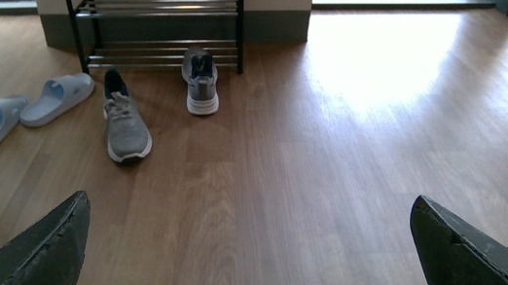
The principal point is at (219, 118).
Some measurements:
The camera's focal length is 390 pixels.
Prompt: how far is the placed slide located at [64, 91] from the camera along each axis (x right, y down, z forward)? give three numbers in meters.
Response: -0.440, -0.076, 1.101

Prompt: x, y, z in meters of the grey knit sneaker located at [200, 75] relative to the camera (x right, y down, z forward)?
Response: -0.051, -0.121, 1.084

